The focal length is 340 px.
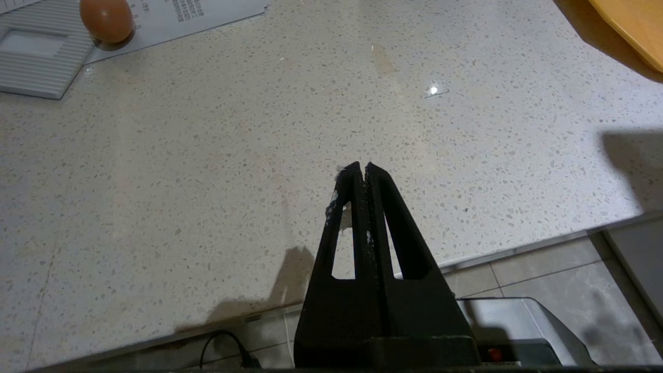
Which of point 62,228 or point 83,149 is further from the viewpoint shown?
point 83,149

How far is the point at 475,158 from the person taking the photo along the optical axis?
0.943 feet

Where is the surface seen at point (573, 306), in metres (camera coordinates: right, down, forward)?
(0.758, 0.367, 1.051)

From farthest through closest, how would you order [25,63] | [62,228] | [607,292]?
[607,292]
[25,63]
[62,228]

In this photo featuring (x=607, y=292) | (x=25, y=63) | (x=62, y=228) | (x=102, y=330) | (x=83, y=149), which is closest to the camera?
(x=102, y=330)

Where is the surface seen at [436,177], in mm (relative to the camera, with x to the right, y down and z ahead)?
(86, -10, 280)

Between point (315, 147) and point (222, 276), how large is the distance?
5.11 inches

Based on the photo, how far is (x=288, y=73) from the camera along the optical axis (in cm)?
33.3

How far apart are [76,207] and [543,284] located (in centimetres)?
124.2

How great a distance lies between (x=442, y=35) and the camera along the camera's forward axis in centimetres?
35.3

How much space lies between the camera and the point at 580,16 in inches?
14.36

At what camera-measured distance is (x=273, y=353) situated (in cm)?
102.8

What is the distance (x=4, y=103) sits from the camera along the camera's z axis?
1.070 feet

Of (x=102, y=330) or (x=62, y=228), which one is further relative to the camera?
(x=62, y=228)

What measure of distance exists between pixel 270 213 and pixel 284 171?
0.129 feet

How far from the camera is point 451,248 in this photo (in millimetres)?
254

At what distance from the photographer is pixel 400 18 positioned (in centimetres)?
36.5

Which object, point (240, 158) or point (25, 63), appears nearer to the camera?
point (240, 158)

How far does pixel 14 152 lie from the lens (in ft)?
0.987

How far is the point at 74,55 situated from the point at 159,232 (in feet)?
0.755

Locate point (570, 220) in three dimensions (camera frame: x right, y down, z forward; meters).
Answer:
(0.186, 0.024, 0.263)

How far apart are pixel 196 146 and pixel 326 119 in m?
0.119

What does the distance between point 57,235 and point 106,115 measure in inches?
4.69
